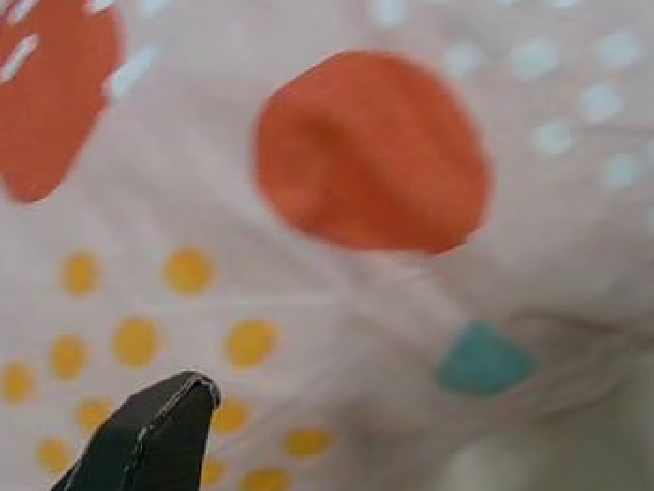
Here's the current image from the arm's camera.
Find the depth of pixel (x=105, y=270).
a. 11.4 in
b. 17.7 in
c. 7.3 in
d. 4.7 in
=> c
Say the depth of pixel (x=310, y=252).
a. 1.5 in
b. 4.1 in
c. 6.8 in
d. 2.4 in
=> c
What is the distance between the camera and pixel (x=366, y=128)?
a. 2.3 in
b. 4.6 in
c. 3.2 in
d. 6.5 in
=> d
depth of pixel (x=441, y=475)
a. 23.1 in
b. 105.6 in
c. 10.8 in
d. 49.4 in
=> c
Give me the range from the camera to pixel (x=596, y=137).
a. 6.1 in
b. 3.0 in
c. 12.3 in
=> a
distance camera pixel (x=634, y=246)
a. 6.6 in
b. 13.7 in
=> a
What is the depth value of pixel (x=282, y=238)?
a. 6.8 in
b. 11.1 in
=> a
